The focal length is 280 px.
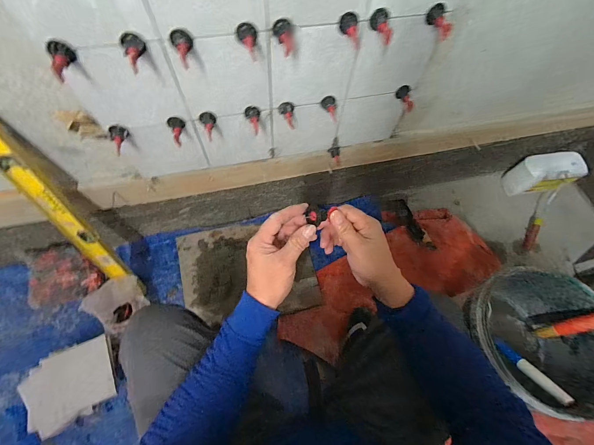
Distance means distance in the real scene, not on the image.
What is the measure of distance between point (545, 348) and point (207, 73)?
1.08 metres

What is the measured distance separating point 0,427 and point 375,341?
3.327ft

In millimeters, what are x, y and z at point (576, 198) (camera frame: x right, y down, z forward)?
(1091, -94, 1109)

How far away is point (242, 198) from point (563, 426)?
1159 millimetres

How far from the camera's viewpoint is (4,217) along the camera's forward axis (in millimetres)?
700

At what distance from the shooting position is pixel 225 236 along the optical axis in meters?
0.99

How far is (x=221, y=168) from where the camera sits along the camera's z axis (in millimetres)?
687

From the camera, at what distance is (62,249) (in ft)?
2.79

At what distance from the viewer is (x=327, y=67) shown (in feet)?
1.62

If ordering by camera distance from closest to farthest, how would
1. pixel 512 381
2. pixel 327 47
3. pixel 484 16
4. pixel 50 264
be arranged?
pixel 327 47 < pixel 484 16 < pixel 512 381 < pixel 50 264

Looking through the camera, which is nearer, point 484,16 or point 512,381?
point 484,16

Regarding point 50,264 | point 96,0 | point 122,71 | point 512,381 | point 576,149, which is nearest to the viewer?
point 96,0

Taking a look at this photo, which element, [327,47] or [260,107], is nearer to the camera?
[327,47]

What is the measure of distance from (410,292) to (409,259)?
64.2 centimetres

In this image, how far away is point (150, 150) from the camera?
579mm

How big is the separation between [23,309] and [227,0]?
105.1 cm

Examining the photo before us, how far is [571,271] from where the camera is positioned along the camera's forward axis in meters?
1.06

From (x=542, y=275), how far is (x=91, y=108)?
3.537ft

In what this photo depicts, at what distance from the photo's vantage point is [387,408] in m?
0.49

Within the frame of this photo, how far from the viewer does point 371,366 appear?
20.68 inches

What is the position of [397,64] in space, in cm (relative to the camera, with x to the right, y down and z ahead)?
(18.6, -29.1, 52.3)

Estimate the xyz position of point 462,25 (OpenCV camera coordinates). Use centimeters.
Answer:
(30.3, -36.1, 51.9)

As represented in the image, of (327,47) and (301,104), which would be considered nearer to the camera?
(327,47)
